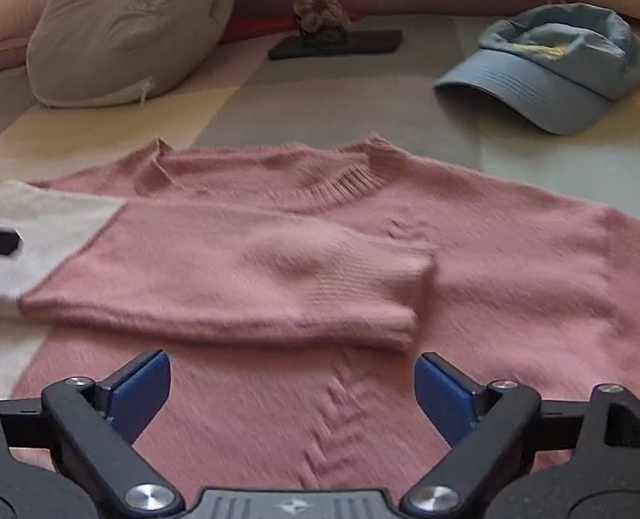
Q: Locate a pink-and-white sweater and estimate the distance from the camera (centimetres).
A: (310, 255), 26cm
Q: Find the blue cap. Give the pixel, then the depth in centimetres.
A: (548, 65), 37cm
